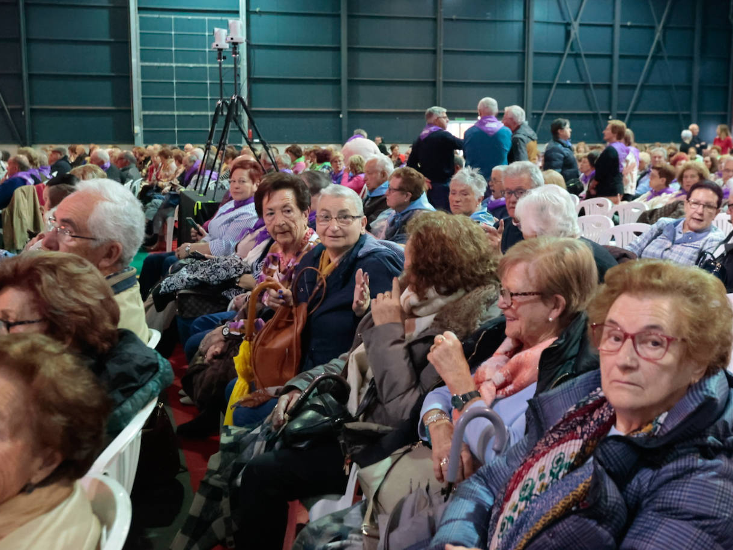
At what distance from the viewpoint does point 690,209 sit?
14.3 ft

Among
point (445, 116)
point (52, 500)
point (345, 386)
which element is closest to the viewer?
point (52, 500)

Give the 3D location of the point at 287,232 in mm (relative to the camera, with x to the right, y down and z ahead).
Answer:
(-364, -197, 3591)

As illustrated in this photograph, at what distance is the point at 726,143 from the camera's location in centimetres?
1340

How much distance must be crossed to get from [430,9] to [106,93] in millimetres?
7526

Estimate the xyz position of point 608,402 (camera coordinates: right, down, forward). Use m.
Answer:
(0.46, 0.24, 1.50)

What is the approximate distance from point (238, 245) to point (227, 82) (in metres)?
13.2

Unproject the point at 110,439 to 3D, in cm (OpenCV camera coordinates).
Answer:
(-59, 38, 181)

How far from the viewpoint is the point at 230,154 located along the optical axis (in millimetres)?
10056

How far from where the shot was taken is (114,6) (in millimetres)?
16691

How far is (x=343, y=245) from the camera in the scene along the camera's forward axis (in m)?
3.12

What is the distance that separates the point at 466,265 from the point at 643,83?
18.9 metres

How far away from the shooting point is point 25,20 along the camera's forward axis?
16489mm

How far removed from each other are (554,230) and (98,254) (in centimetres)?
169

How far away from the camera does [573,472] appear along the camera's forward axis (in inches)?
54.8

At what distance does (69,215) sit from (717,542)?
2.20 metres

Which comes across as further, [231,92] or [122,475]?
[231,92]

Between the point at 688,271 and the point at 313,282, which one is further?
the point at 313,282

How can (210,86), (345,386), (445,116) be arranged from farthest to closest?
1. (210,86)
2. (445,116)
3. (345,386)

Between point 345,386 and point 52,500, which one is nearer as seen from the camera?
point 52,500

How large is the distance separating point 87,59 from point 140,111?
154cm

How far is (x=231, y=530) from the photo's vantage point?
2.43m

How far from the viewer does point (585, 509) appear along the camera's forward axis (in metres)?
1.31
